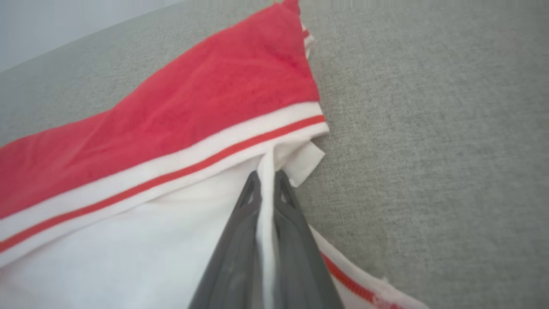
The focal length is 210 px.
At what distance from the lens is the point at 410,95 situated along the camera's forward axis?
9.9cm

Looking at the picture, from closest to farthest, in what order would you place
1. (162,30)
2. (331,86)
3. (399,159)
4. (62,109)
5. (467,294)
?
1. (467,294)
2. (399,159)
3. (331,86)
4. (62,109)
5. (162,30)

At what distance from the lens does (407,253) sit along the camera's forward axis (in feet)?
0.241

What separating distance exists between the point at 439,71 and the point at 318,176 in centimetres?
8.2

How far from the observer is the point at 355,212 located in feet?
0.272

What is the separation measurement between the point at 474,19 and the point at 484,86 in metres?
0.054

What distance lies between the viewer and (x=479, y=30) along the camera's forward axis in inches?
4.28

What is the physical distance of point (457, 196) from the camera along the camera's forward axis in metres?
0.077

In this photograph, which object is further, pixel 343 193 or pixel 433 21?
pixel 433 21

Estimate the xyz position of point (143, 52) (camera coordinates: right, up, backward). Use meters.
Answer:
(-0.116, 0.104, -0.181)

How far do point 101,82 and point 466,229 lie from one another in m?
0.255

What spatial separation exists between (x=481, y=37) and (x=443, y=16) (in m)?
0.026

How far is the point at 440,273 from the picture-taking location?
0.069 meters

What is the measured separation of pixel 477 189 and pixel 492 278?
31mm

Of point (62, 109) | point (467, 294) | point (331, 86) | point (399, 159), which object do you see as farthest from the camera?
point (62, 109)

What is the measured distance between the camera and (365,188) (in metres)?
0.086

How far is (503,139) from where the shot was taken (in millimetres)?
82

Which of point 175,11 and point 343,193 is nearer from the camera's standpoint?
point 343,193

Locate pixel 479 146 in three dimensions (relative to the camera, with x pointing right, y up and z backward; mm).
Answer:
(83, 10, -83)

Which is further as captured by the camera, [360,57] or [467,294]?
[360,57]

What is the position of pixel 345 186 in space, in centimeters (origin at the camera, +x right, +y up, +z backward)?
(2.9, -0.7, -8.8)

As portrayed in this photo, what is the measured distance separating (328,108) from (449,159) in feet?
0.185

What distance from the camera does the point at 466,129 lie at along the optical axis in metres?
0.087
